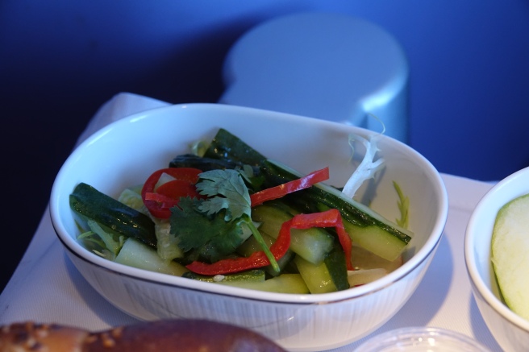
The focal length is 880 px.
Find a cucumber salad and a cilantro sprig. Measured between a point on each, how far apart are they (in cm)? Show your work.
Cucumber salad: pixel (246, 223), depth ≈ 28.0 cm
Cilantro sprig: pixel (216, 217), depth ≈ 28.1 cm
Gap in the image plane ≈ 1.0 cm
Depth gap = 28.1 − 28.0 = 0.1 cm
Distance = √(gap in the image plane² + depth gap²) = √(1.0² + 0.1²) = 1.0 cm
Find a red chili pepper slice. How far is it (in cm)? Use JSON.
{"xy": [281, 244], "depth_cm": 28.2}
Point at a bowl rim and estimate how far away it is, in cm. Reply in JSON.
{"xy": [233, 290], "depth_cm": 25.1}
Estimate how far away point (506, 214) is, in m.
0.28
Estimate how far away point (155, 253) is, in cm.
29.3
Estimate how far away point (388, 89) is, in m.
0.40
